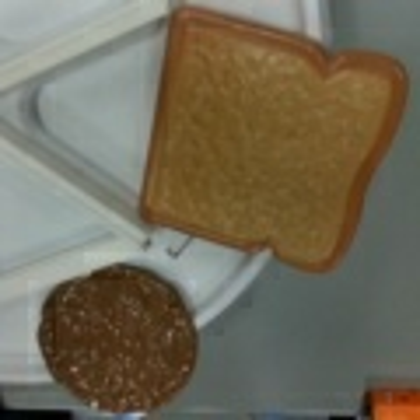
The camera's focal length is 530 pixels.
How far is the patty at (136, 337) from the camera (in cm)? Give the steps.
Real size ≈ 7.1 cm
Edges: (40, 337), (194, 337)
Apparent size = 194 − 40 = 154 px
Distance from the camera = focal length × real size / apparent size = 530 × 7.1 / 154 = 24.4 cm
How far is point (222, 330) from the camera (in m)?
0.351
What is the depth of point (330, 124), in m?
0.181
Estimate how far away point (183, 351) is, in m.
0.237
